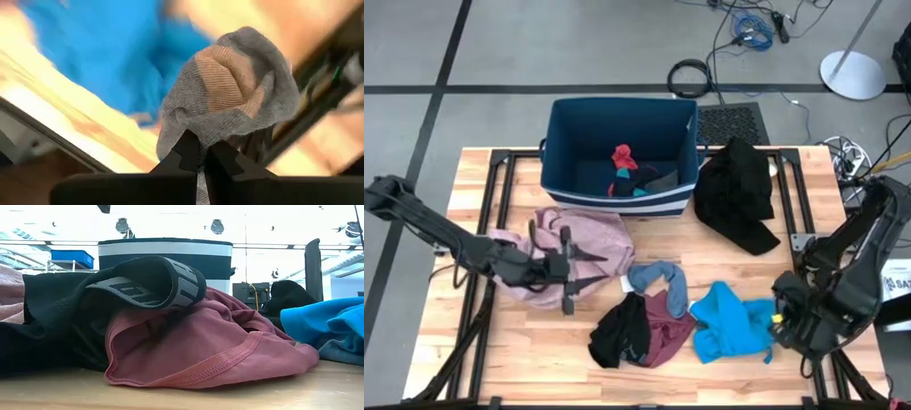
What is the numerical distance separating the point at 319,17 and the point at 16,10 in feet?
1.26

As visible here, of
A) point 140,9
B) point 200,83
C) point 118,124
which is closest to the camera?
point 200,83

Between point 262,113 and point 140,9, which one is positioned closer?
point 262,113

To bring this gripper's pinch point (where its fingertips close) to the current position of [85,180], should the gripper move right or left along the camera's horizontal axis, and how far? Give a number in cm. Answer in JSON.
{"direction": "left", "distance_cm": 2.9}

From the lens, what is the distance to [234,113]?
3.59 inches

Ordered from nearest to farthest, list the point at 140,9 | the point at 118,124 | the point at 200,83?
1. the point at 200,83
2. the point at 140,9
3. the point at 118,124

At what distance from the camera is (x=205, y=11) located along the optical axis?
23.0 cm

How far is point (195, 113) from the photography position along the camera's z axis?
0.10 m

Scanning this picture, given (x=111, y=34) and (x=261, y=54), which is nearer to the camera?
(x=261, y=54)

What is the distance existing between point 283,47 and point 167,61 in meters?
0.15

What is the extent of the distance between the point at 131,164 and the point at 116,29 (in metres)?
0.21

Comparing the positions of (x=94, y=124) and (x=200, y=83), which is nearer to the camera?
(x=200, y=83)

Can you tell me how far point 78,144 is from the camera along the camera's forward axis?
29.3 cm

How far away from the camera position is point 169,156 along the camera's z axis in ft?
0.23

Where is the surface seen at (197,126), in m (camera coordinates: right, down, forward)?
(0.008, 0.011, 0.092)

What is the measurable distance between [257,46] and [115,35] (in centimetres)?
19.7

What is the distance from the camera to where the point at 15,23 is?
0.24 m

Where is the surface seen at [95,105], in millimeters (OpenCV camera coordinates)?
(-129, 2, 272)

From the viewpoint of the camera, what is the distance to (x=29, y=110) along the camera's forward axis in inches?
10.86

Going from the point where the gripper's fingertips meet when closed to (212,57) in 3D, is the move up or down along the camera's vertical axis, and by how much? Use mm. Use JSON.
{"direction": "up", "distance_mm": 45}

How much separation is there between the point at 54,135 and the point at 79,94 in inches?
3.30

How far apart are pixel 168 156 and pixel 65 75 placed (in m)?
0.25

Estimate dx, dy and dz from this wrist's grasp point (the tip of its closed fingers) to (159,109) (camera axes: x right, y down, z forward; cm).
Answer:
(-4.5, -1.1, 16.2)

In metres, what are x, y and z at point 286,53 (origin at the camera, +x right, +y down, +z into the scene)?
(0.138, -0.067, 0.243)

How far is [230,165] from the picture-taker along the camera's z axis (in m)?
0.06

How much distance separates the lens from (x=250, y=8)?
228 millimetres

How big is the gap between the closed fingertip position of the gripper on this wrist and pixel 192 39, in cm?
16.7
